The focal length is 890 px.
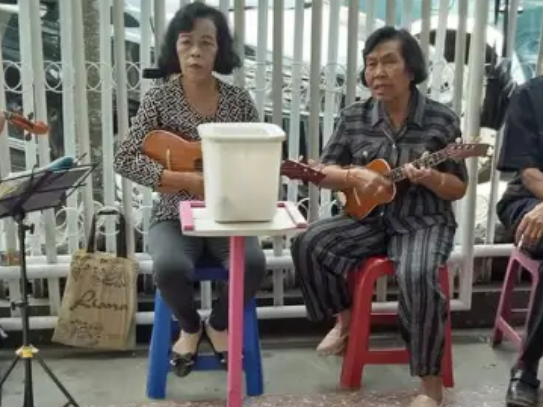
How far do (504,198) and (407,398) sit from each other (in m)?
0.82

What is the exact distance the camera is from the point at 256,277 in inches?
114

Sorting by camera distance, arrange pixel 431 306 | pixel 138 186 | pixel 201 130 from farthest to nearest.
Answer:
pixel 138 186 → pixel 431 306 → pixel 201 130

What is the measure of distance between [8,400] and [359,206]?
4.36 ft

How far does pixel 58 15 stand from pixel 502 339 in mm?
2051

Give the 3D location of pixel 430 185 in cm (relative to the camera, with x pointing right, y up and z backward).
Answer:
(52, 6, -291)

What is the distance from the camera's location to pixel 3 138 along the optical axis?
3.15m

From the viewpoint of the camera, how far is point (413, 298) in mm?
2825

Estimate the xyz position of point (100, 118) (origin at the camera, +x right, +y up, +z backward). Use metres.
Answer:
(-0.64, 0.31, -3.37)

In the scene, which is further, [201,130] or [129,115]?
[129,115]

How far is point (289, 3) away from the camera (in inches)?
128

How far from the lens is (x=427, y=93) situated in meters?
3.34

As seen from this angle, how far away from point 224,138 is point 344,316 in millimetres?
1280

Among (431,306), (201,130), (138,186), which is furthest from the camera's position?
(138,186)

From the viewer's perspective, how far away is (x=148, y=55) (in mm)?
3164

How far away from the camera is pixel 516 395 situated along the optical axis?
2.86 metres

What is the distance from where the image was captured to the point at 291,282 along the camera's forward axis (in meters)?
3.54

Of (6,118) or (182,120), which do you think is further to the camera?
(182,120)

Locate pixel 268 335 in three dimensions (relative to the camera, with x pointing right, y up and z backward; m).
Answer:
(-0.01, -0.52, -3.48)

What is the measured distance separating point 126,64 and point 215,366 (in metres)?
1.10

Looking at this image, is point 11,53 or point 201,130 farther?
point 11,53

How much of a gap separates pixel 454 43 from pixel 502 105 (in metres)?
0.32

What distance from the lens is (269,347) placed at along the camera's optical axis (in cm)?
340
